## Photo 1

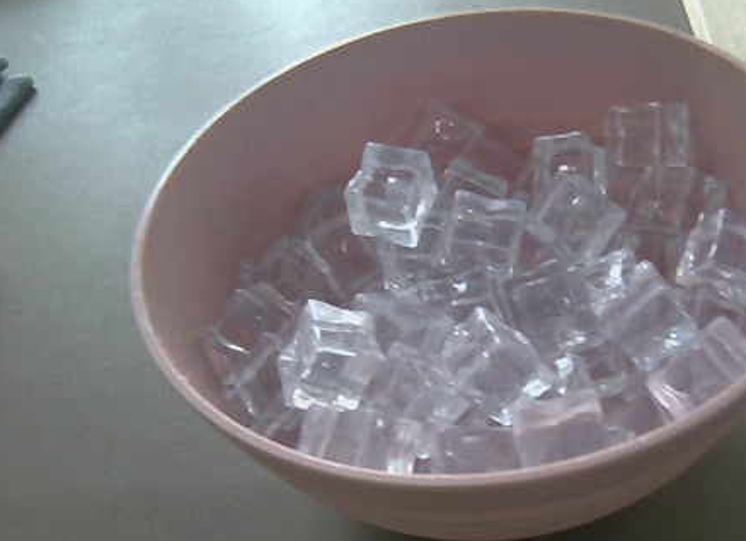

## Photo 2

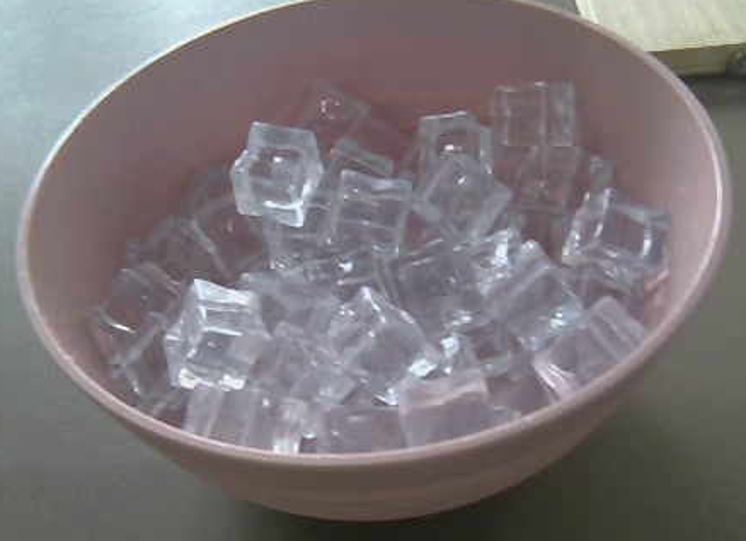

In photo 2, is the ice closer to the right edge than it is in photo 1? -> No
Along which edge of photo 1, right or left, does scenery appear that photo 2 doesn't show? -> Left
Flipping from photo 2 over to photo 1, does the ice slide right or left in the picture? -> Right
